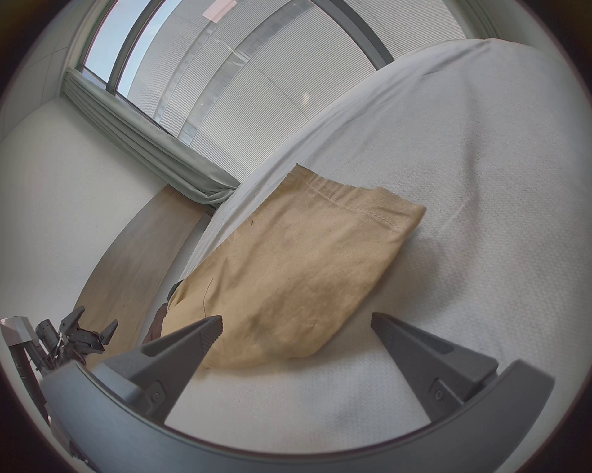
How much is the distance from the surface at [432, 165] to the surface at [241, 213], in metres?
0.472
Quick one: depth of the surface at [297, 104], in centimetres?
85.4
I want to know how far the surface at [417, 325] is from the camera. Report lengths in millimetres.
62
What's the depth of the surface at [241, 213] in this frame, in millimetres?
480
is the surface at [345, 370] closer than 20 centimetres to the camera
Yes.
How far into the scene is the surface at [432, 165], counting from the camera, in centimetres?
10.0
